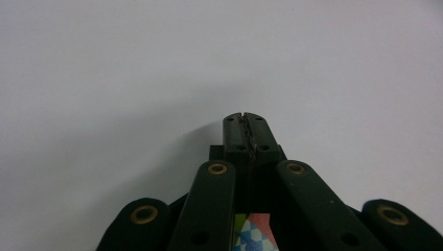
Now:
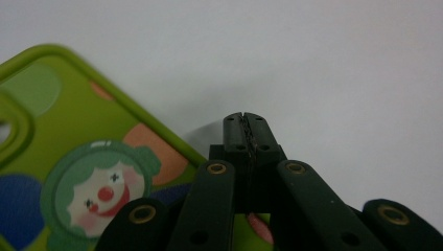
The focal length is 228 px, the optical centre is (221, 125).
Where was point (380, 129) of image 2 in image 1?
out of view
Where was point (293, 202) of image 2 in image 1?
on the gripper
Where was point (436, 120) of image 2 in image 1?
out of view
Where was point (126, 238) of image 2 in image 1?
on the gripper
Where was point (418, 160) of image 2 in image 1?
out of view
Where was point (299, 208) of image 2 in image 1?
on the gripper
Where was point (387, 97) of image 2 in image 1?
out of view
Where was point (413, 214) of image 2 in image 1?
on the gripper
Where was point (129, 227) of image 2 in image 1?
on the gripper
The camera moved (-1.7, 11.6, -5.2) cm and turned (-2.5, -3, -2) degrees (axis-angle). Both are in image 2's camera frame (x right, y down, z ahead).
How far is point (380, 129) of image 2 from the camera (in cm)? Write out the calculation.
Match in image 1: out of view, so can't triangulate
Depth by eye ≈ 13.3 cm
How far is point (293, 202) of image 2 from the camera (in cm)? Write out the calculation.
Match in image 1: it moves with the camera, so can't triangulate
Depth by eye ≈ 5.9 cm
